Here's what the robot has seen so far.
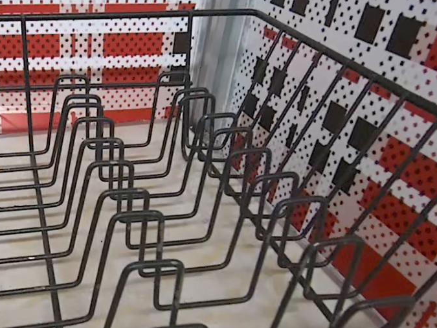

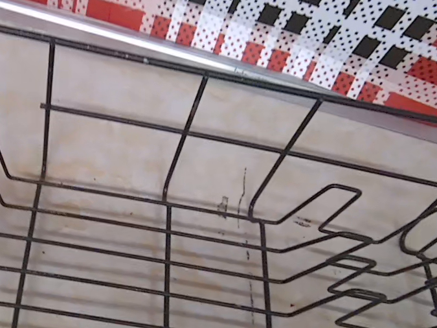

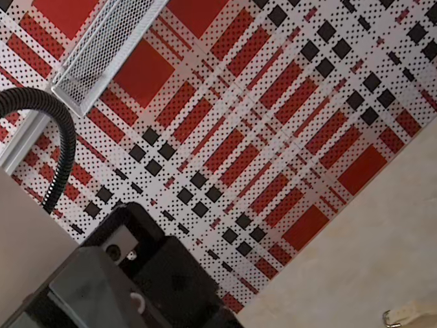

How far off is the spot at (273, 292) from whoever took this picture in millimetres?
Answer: About 691 mm.
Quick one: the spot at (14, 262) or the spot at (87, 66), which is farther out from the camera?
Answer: The spot at (87, 66).
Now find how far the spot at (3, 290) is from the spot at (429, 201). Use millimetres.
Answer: About 577 mm.
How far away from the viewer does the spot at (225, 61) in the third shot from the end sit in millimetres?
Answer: About 517 mm.
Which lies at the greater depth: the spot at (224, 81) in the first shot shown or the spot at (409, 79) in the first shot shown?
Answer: The spot at (224, 81) in the first shot shown.
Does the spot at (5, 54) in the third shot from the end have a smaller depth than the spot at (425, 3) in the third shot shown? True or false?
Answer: True.
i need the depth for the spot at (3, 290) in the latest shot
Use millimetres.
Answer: About 133 mm.
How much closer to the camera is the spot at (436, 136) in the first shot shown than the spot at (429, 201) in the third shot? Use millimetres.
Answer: 279 mm.
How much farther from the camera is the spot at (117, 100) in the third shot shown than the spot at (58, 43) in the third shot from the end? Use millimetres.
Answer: 203 mm.
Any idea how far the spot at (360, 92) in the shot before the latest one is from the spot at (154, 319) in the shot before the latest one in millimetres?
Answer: About 375 mm.
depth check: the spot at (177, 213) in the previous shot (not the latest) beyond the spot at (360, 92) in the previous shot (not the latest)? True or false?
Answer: False.
